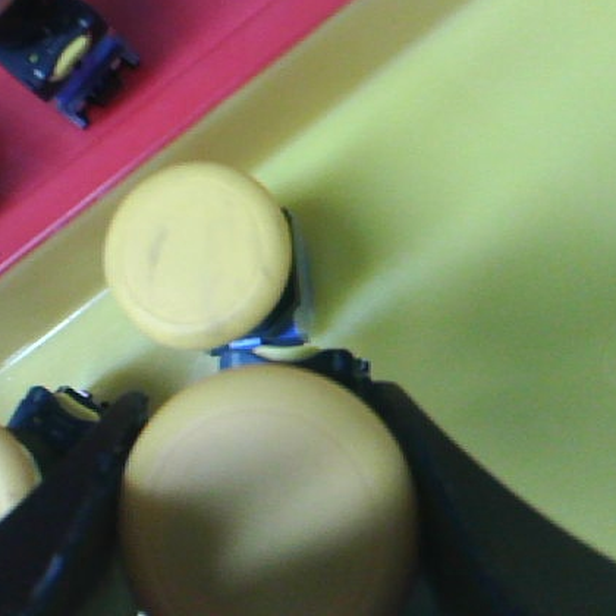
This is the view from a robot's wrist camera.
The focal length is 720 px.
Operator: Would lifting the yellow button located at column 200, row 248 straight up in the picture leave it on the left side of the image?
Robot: yes
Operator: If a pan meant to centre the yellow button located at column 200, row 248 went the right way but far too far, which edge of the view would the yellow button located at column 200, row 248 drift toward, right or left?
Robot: right
